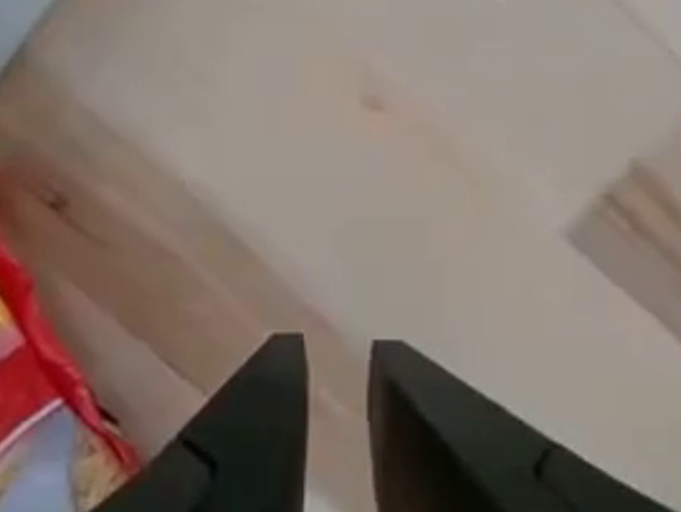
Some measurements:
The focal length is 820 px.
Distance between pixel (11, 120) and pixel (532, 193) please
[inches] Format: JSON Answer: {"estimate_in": 4.9}
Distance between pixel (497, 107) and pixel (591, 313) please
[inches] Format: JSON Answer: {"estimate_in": 2.1}
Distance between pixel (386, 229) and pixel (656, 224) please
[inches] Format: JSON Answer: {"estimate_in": 2.4}
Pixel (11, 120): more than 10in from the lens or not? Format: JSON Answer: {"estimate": false}
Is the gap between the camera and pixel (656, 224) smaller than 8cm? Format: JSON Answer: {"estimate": false}
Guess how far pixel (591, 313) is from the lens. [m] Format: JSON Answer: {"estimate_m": 0.198}
